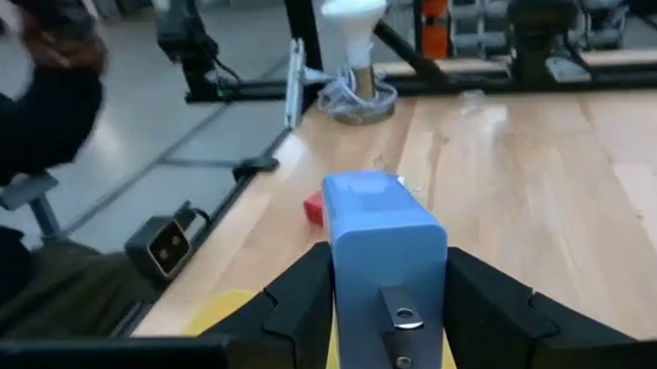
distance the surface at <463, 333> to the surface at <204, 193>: 83 inches.
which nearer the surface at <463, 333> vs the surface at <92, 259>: The surface at <463, 333>.
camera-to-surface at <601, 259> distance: 12 inches.
